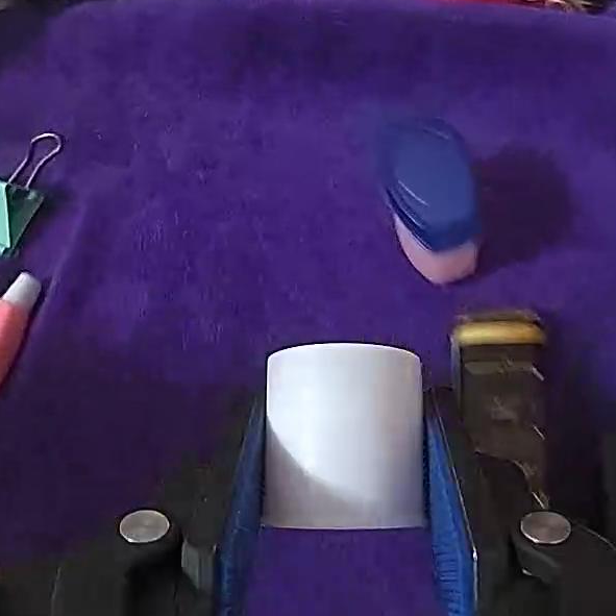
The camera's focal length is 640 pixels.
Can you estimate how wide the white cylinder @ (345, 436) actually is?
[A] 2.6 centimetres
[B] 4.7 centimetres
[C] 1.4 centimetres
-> A
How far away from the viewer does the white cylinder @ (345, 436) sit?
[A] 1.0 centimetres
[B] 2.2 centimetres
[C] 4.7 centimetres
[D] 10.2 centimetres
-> D
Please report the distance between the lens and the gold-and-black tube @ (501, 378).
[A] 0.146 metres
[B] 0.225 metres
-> A
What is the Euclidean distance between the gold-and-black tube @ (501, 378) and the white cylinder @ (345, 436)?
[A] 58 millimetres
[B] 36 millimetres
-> A
